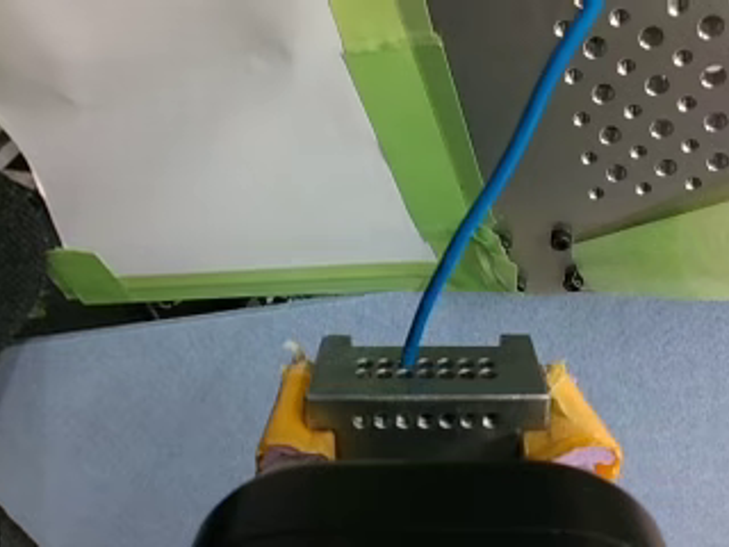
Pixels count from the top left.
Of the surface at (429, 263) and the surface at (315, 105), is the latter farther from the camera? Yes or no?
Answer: no
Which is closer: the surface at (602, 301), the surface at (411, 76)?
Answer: the surface at (411, 76)
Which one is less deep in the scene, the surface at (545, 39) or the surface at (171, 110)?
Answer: the surface at (545, 39)
